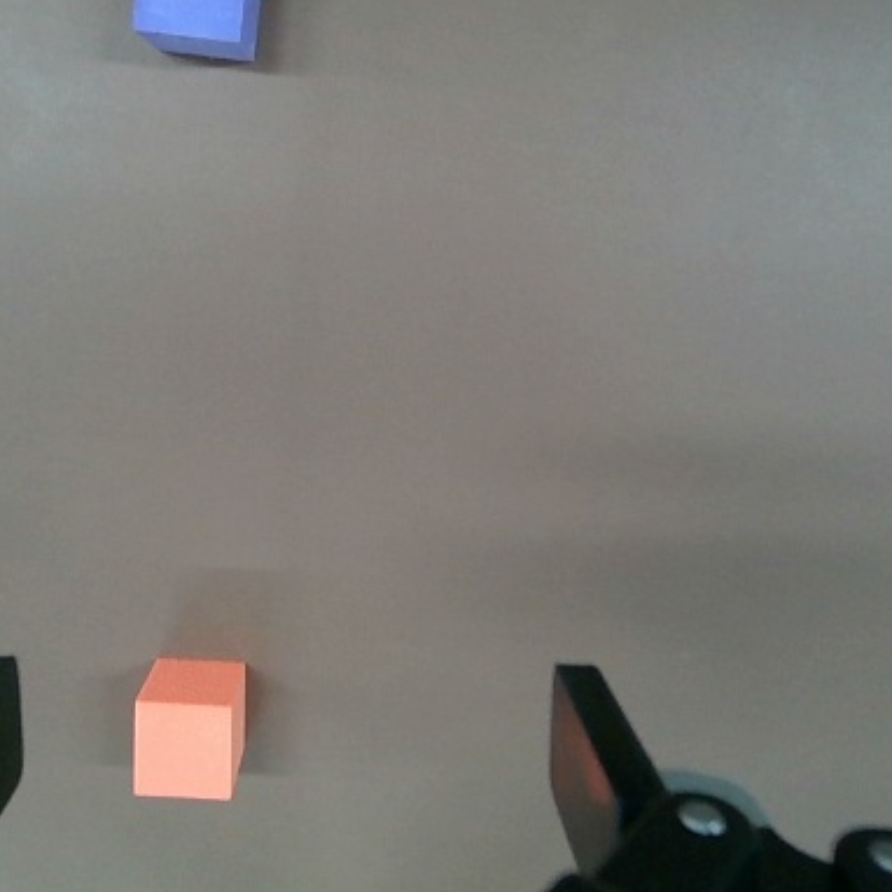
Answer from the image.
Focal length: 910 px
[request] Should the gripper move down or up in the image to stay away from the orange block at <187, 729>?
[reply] up
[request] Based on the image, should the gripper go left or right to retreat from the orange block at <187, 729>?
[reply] right
